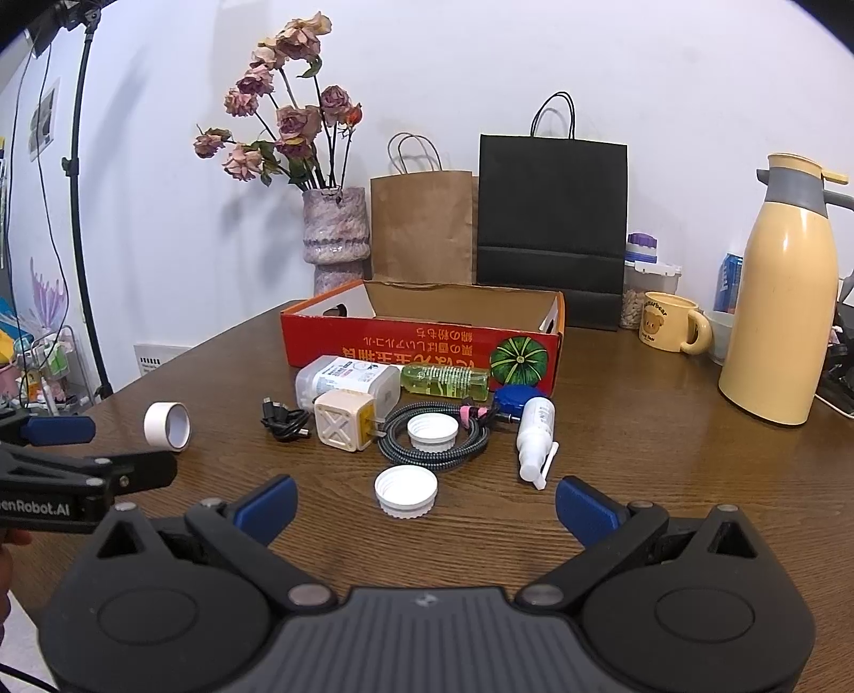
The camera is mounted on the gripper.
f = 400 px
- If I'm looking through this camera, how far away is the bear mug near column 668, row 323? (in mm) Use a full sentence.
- Measured from the camera, the bear mug near column 668, row 323 is 528 mm away.
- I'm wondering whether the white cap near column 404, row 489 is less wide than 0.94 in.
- no
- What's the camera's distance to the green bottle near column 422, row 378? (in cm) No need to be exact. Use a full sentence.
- Measured from the camera, the green bottle near column 422, row 378 is 40 cm away.
